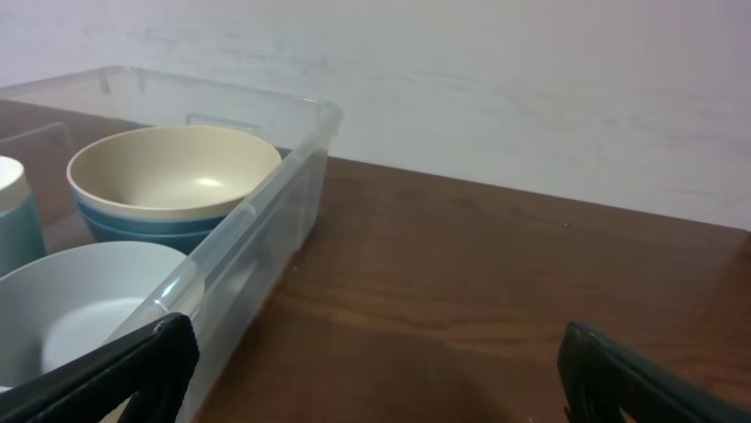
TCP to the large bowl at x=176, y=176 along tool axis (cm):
29.9
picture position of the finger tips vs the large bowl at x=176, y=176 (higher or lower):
lower
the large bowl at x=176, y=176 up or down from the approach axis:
down
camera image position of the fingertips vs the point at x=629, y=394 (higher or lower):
higher
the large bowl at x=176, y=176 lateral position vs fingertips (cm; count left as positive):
20.5
